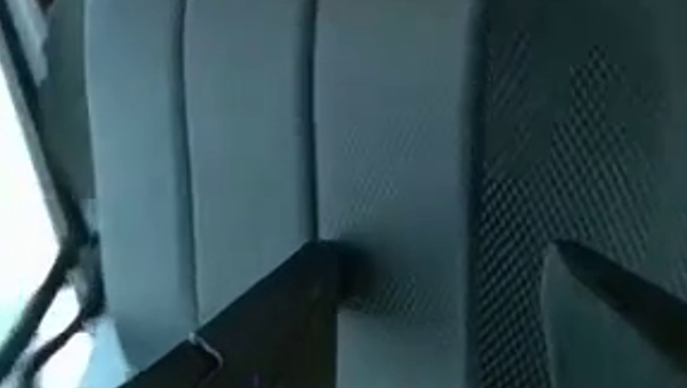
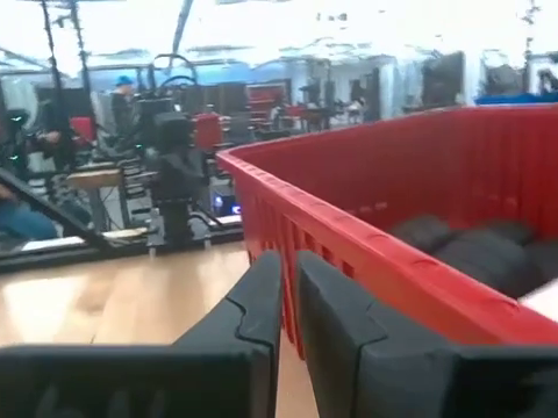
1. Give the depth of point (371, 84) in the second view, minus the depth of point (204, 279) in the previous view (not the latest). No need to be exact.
491 cm
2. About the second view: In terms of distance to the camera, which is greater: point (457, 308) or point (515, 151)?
point (515, 151)
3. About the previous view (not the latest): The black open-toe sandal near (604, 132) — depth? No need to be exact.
around 10 cm
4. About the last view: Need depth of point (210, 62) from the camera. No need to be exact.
around 437 cm
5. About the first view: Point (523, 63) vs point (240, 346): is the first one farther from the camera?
yes
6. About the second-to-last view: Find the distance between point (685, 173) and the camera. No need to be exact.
around 10 cm
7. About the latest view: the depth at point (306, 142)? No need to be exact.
around 60 cm
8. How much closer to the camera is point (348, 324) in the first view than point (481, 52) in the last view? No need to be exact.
463 cm
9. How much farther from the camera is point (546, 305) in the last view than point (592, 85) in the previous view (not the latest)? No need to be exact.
26 cm
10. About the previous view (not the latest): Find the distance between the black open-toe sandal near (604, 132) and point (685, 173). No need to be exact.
around 1 cm
